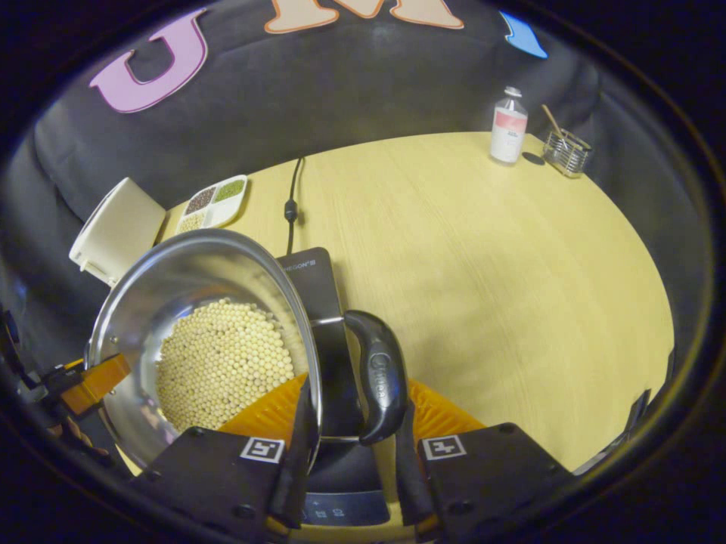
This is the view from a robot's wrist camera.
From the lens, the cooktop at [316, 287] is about twenty-one centimetres away.
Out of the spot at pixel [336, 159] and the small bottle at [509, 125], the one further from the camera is the spot at pixel [336, 159].
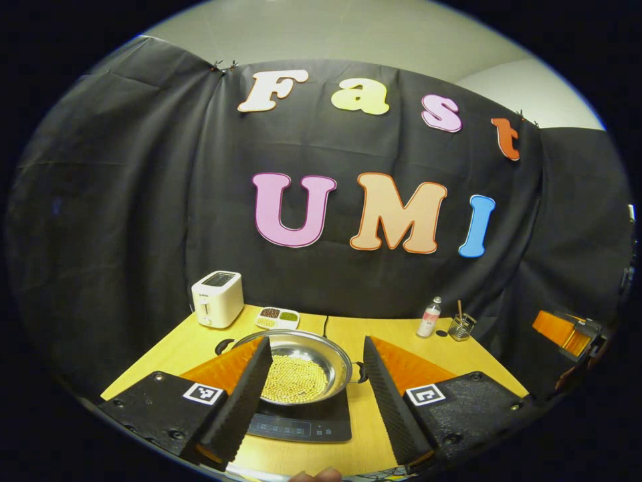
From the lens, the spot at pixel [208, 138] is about seventy centimetres away.
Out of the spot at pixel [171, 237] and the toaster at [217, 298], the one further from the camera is the spot at pixel [171, 237].
